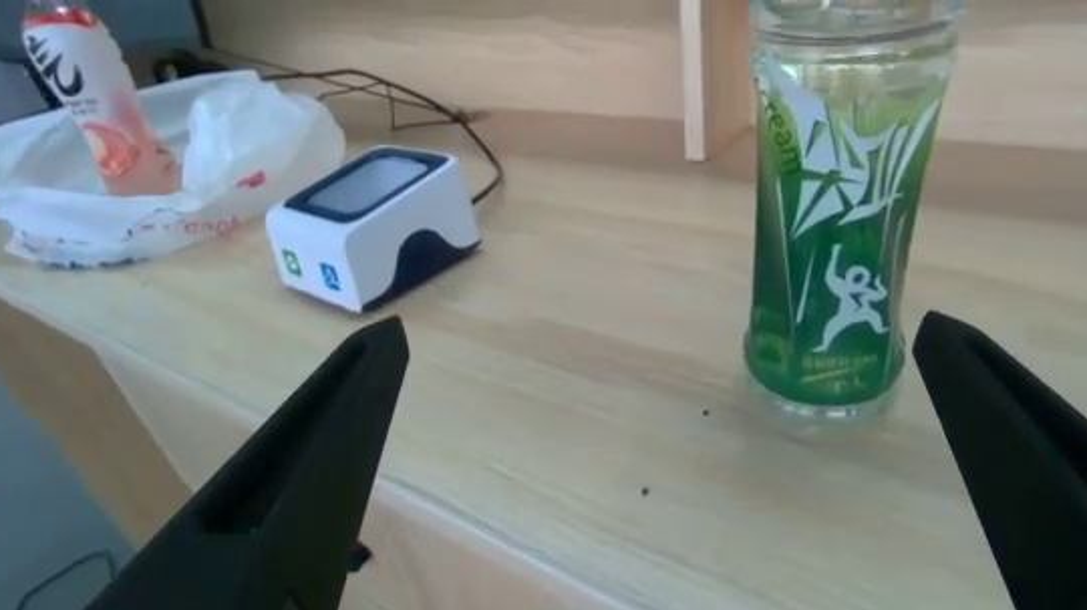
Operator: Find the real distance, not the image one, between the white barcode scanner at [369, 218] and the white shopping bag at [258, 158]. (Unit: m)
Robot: Around 0.233 m.
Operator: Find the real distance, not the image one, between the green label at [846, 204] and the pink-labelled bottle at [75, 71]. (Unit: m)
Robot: Around 0.676 m.
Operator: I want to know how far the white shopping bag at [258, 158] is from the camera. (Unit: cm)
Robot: Around 54.4 cm.
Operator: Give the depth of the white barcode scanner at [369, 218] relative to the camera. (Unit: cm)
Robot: Around 39.1 cm.
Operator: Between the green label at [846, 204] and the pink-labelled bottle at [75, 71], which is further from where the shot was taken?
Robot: The pink-labelled bottle.
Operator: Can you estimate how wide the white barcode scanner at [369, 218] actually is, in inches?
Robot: Around 5.5 in.
